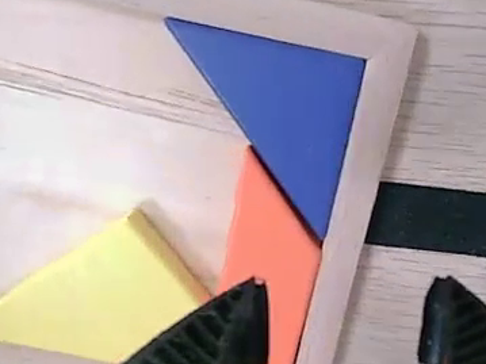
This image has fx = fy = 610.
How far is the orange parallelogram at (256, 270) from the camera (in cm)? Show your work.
True size ~ 2.6 cm
Opposite edges: (224, 264), (314, 282)
Size in the image = sqrt((314 - 224)**2 + (282 - 264)**2) = 92 px
Depth = focal length * true size / size in the image = 610 * 2.6 / 92 = 17.2 cm
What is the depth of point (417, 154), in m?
0.162
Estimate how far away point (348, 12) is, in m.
0.147
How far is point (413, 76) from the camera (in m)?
0.154
